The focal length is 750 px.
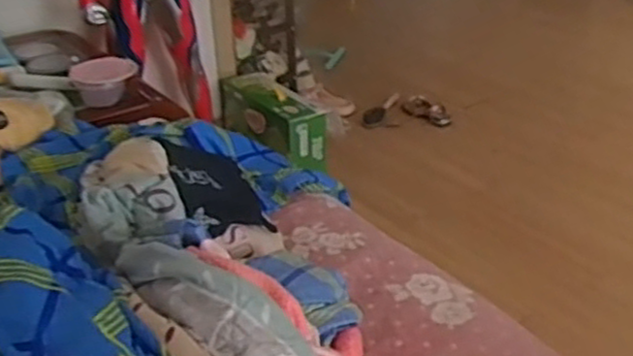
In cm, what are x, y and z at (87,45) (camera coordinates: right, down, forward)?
(-58.2, -33.8, 191.5)

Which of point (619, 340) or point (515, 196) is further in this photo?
point (515, 196)

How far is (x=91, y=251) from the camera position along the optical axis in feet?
2.900

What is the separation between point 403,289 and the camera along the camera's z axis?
99.1cm

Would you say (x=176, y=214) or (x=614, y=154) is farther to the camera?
(x=614, y=154)

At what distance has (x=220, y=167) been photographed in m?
1.081

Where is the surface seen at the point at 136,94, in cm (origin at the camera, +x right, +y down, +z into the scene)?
(-36.0, -16.7, 150.2)

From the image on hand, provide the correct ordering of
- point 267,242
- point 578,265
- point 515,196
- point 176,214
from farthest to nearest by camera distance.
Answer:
point 515,196 > point 578,265 > point 267,242 > point 176,214

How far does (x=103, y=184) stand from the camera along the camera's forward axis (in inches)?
34.43

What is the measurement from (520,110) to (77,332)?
7.398 feet

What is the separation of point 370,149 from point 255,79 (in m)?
0.449

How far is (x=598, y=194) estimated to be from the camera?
6.776 feet

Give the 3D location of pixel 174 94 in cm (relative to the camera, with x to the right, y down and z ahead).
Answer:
(-41.1, -24.3, 218.6)

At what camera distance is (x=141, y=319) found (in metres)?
0.643

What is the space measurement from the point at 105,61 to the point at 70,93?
10.8 cm

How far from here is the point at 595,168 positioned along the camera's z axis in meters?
2.180

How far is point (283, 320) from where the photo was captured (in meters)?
0.663

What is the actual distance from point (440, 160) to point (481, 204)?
28.4 centimetres

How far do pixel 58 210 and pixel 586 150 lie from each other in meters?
1.753

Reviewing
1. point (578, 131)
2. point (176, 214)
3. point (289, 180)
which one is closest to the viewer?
point (176, 214)

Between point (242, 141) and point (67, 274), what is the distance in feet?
2.103

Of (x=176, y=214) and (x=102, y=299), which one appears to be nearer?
(x=102, y=299)

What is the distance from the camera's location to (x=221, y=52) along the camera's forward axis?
230.2 centimetres
